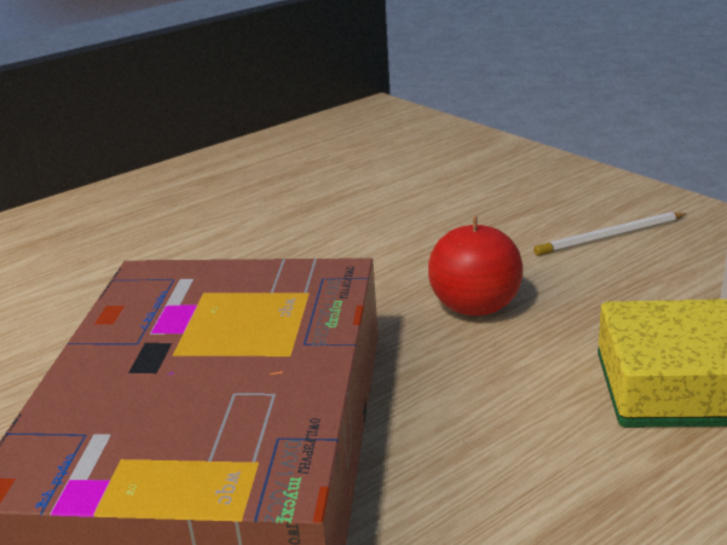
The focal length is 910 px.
Need depth of the pencil located at (606, 233) from the camera. Use mm. Number only. Answer: 664
Need depth of the box located at (189, 427) from the camera. Use mm. Number only. Answer: 412
Need depth of the sponge located at (720, 364) from the camera. Use mm. Number only. Answer: 465
Need depth of the surface at (176, 291) from the camera. Use mm. Number only. Answer: 523
Need depth of the surface at (570, 464) from the camera. Use mm. Number only. Answer: 459
Need depth of the surface at (160, 418) from the camera. Use mm. Number only. Answer: 419
If I'm looking through this camera, how far away is the surface at (71, 208)? Use mm. Number only. Answer: 782
Are the camera and the surface at (144, 526) separated by more than 800 millimetres? True or false? Answer: false
